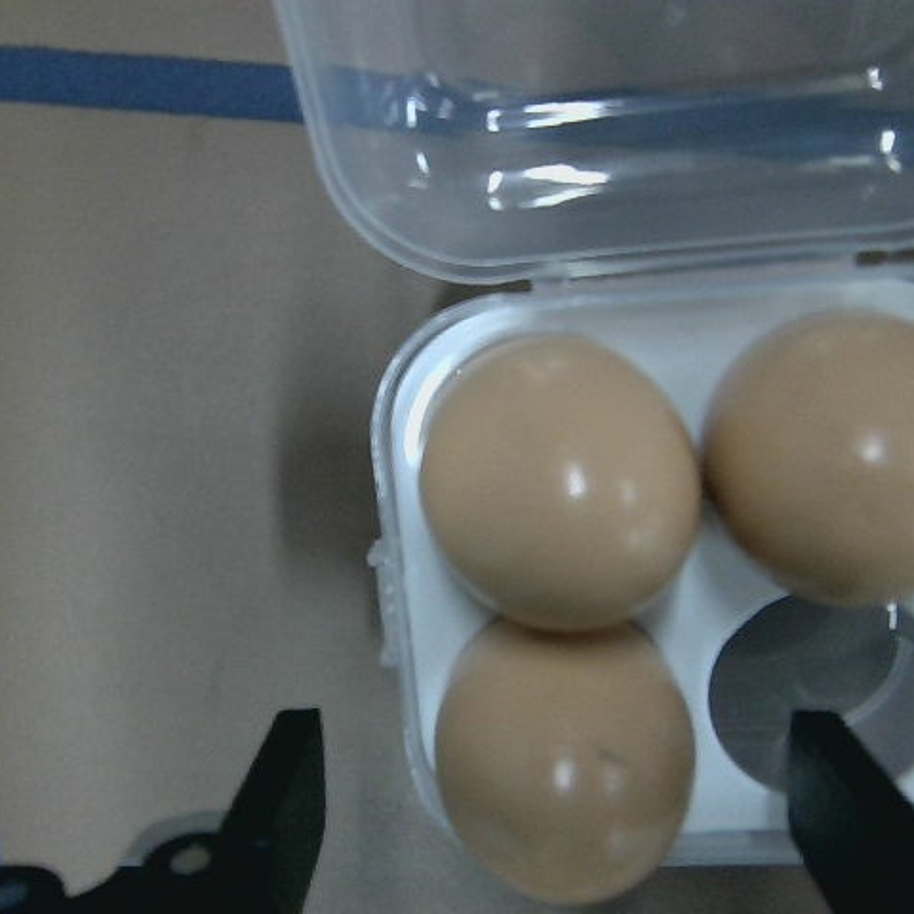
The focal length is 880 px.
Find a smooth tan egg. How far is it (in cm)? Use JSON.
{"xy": [560, 486], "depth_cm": 11.8}
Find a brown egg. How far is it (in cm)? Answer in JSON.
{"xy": [564, 734], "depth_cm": 12.8}
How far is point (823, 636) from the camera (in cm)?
16.4
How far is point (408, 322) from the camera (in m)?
0.171
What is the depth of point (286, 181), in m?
0.166
